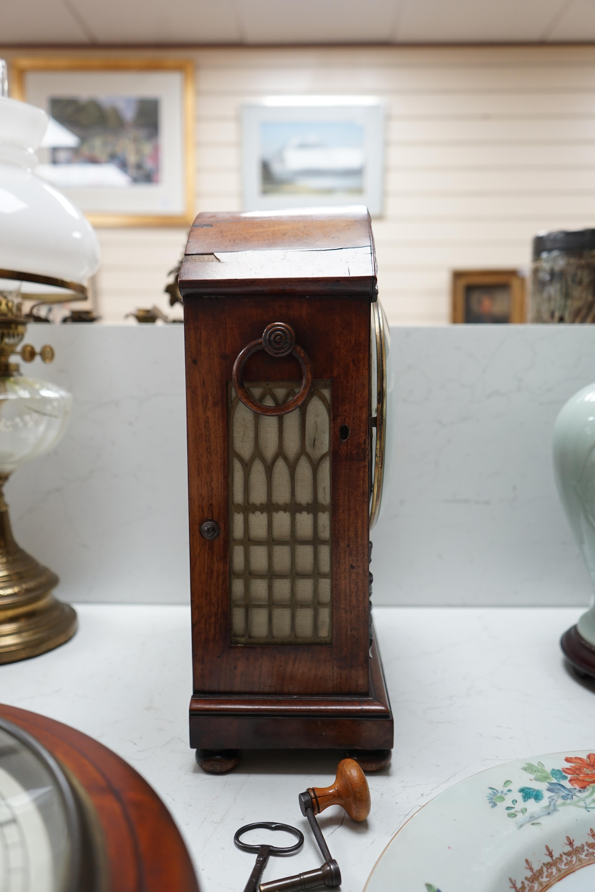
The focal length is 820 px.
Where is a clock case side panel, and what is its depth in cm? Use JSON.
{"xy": [210, 491], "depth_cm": 67.1}
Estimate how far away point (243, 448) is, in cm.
66.8
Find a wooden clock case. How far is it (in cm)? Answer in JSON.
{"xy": [335, 345], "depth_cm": 65.3}
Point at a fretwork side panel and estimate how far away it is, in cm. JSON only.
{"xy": [279, 516], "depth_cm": 67.4}
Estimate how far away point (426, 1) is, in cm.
234.1
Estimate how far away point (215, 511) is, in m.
0.672
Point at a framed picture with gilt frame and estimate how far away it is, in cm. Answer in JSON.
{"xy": [115, 135], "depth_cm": 256.2}
